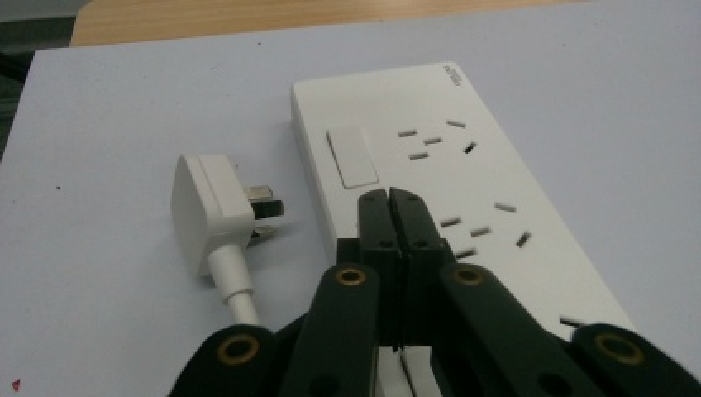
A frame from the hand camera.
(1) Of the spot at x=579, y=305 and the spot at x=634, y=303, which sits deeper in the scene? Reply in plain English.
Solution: The spot at x=634, y=303 is further.
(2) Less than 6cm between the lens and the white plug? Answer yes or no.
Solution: No
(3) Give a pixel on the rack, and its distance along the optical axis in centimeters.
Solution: I can't find the rack in this picture.
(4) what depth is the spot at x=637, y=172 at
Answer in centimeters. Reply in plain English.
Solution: I'd estimate 18.3cm.
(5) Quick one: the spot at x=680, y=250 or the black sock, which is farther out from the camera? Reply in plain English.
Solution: I don't see any black sock in this image.
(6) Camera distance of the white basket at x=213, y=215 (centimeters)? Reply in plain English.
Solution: No white basket in view, so I can't say.
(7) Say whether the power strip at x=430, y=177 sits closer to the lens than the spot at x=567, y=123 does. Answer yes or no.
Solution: Yes
